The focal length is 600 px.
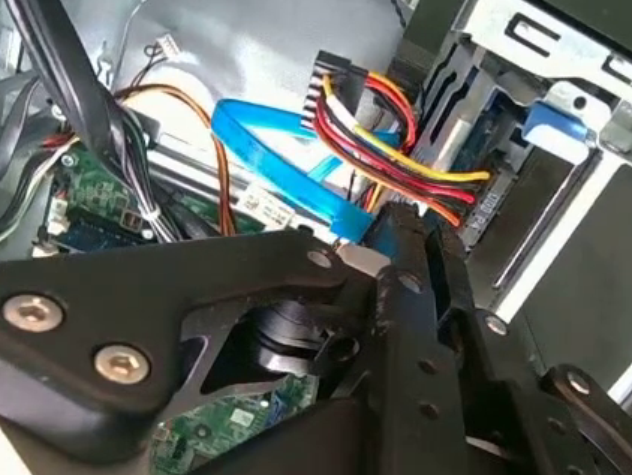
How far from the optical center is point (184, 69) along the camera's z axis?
307mm

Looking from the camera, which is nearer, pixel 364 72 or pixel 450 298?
pixel 450 298

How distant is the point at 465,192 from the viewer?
157 millimetres

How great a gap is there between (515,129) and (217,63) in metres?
0.190

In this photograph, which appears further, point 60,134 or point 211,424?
point 211,424

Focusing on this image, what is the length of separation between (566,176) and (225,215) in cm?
16.9

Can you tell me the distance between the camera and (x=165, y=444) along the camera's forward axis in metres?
0.397

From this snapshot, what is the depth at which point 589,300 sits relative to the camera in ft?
0.771

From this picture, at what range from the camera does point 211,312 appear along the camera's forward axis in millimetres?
91

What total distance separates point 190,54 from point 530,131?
0.676 feet

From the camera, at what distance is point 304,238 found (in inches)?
4.58

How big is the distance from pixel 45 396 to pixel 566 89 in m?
0.130

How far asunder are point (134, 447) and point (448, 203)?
11.0cm

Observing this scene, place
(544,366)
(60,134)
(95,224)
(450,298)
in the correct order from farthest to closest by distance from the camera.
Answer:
(95,224)
(60,134)
(544,366)
(450,298)

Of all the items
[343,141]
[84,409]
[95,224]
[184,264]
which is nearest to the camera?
[84,409]

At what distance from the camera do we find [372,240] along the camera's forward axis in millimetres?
146

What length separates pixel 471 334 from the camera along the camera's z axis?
0.380 ft

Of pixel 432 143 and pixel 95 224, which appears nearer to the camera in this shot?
pixel 432 143

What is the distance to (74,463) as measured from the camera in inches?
2.68

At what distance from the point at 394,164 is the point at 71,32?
102mm

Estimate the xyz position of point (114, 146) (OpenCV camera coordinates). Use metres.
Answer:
(-0.076, -0.034, 0.238)

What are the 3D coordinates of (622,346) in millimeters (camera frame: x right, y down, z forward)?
(103, 37, 189)

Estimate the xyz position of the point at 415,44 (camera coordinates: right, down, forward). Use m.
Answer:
(0.022, -0.043, 0.133)
